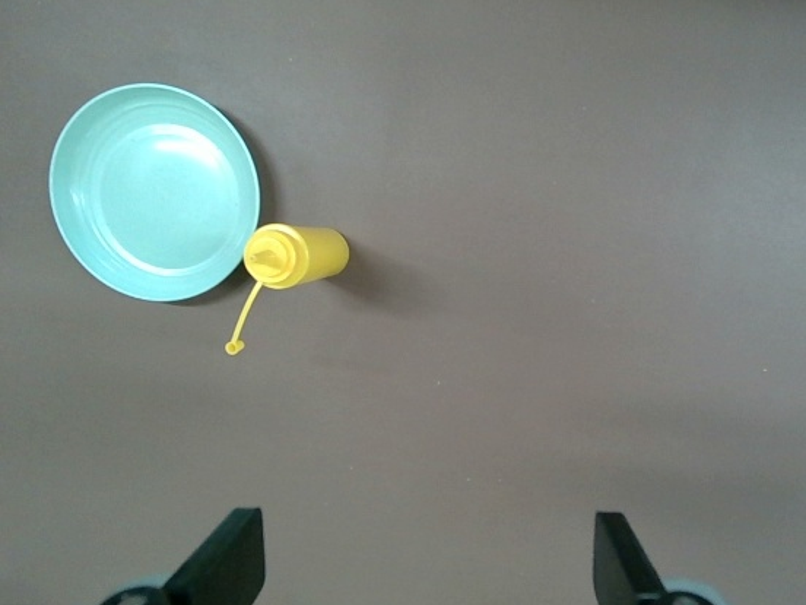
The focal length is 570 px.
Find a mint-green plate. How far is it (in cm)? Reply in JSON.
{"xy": [154, 187], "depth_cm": 53.9}
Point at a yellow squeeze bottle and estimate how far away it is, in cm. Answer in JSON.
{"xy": [283, 256], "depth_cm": 40.5}
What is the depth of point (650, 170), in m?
0.53
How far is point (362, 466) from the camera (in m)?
0.58
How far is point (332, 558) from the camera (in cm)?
59.9
